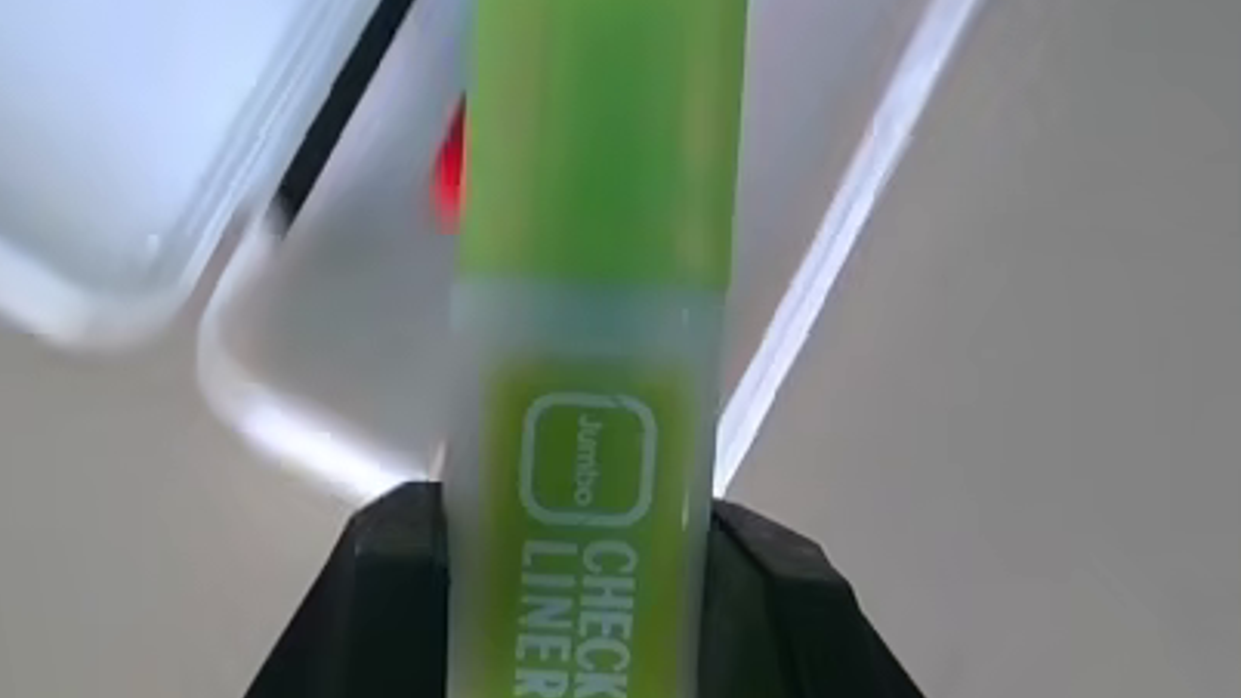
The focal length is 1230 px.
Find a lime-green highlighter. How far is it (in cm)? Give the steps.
Position in the image: (588, 390)
Edges: (450, 448), (709, 466)
Size in the image = √((709 − 450)² + (466 − 448)²) = 260 px
True size ≈ 2.3 cm
Depth = focal length × true size / size in the image = 1230 × 2.3 / 260 = 10.9 cm
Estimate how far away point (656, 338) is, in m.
0.106
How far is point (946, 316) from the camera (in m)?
0.186
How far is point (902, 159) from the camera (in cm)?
19.3
